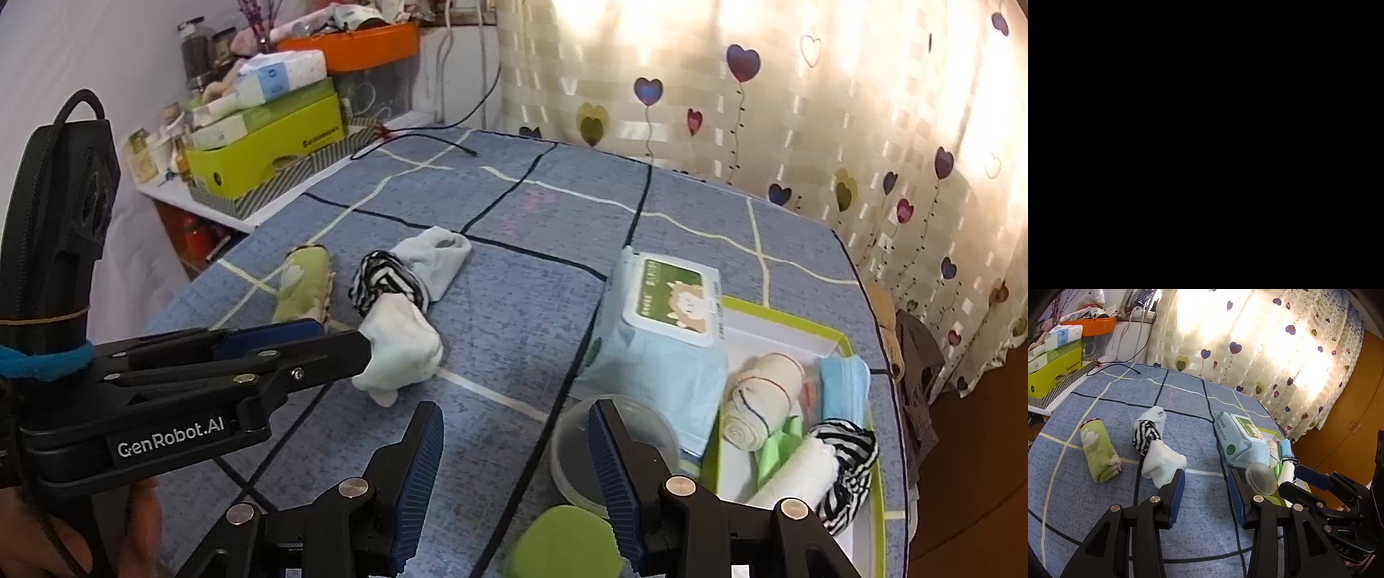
- the blue checked bench at column 1183, row 393 range from camera (centimeters): 44
- the pale sock at column 1156, row 415 z-depth (centimeters): 25
- 3D dist the spot at column 1107, row 395 to the spot at column 1295, row 345 (centimeters): 87
